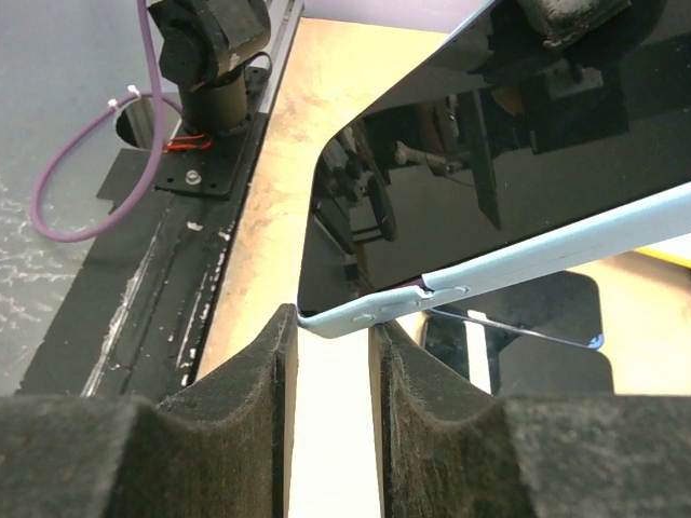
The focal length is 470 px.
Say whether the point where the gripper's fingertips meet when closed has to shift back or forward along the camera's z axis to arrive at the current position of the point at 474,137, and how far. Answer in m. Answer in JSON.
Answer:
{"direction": "back", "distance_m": 0.043}

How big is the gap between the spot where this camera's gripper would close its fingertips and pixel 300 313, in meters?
0.016

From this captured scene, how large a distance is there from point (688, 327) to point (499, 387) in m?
0.184

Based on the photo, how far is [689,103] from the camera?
7.4 centimetres

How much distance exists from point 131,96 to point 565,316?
47.0 centimetres

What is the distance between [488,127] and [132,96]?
1.587ft

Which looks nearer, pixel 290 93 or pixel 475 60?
pixel 475 60

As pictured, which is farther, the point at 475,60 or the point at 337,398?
the point at 337,398

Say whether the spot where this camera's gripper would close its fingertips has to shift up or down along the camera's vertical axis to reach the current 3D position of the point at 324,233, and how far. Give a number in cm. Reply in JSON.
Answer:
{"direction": "up", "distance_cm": 2.5}

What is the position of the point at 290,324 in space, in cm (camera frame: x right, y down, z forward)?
(-1.4, 1.7, 12.3)

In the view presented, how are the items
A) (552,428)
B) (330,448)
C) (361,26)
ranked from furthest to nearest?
(361,26)
(330,448)
(552,428)

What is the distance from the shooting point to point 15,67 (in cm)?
51.5

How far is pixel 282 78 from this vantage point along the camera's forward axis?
55.0 centimetres

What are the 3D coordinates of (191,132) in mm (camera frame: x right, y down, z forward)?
(-151, -124, 459)

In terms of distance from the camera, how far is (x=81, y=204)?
0.410m

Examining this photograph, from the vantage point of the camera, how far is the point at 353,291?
121mm

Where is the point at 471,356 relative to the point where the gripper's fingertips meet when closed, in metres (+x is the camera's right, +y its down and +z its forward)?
(0.097, 0.056, 0.201)

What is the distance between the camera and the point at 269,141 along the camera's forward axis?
48.4 centimetres

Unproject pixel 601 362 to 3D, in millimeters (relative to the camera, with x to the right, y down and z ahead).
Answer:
(195, 78, 355)

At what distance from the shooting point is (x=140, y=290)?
365mm

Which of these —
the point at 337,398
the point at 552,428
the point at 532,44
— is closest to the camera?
the point at 552,428

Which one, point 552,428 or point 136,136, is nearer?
point 552,428

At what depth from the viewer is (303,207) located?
435 millimetres

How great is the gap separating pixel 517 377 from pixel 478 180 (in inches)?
11.08

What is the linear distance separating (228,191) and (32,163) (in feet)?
0.625

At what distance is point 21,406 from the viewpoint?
3.4 cm

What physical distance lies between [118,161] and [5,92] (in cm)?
17.5
